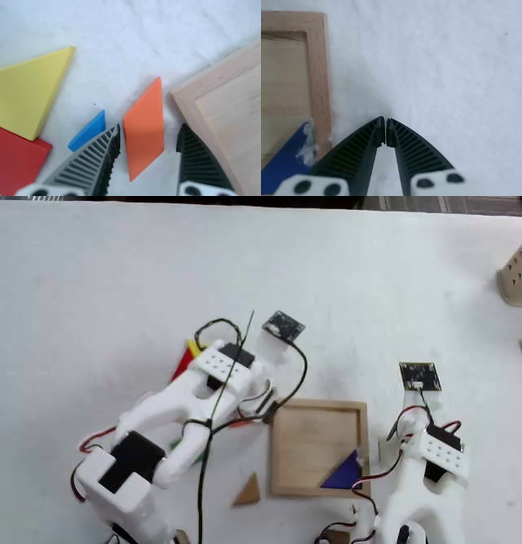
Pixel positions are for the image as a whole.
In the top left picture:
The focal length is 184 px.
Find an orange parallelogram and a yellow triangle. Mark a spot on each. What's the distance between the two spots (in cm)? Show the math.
Orange parallelogram: pixel (144, 126), depth ≈ 11.8 cm
Yellow triangle: pixel (30, 92), depth ≈ 11.0 cm
Offset in the image plane ≈ 7.2 cm
Depth offset = 11.8 - 11.0 = 0.8 cm
Distance = √(offset in the image plane² + depth offset²) = √(7.2² + 0.8²) = 7.2 cm
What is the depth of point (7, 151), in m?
0.122
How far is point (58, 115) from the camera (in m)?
0.124
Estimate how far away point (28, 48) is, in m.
0.111
